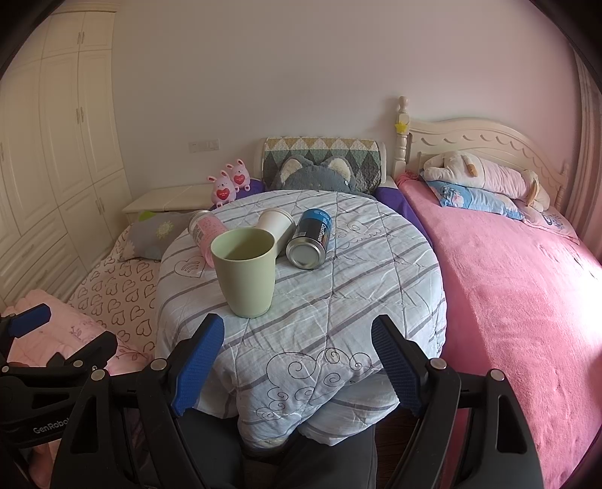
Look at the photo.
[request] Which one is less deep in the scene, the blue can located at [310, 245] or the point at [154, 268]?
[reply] The blue can located at [310, 245]
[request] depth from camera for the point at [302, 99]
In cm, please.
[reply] 114.9 cm
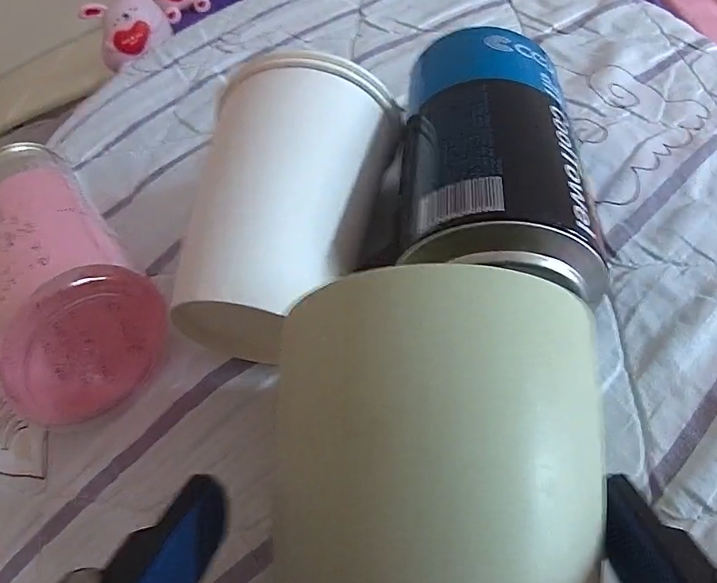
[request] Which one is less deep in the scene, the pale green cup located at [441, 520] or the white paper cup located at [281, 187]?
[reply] The pale green cup
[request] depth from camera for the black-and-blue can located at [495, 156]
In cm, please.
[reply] 12.7 cm
